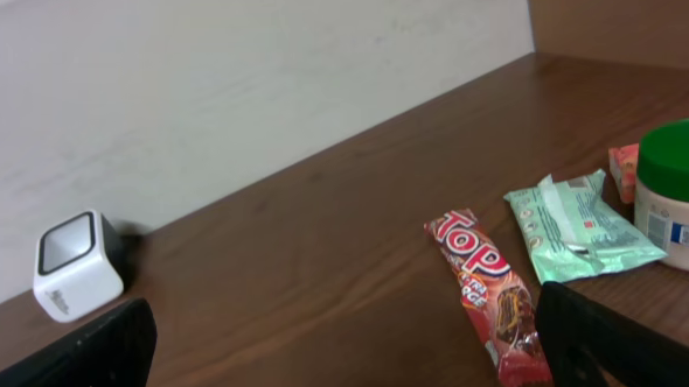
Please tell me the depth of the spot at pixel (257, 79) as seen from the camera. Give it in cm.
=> It's 55.5 centimeters away.
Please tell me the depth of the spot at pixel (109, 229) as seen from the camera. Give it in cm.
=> It's 52.3 centimeters away.
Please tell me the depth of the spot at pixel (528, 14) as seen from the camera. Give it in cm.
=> It's 64.1 centimeters away.
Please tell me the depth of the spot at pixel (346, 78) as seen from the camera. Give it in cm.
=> It's 59.4 centimeters away.
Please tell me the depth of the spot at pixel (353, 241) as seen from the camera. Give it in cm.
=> It's 40.5 centimeters away.
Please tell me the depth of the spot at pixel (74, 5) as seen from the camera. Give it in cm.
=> It's 45.6 centimeters away.
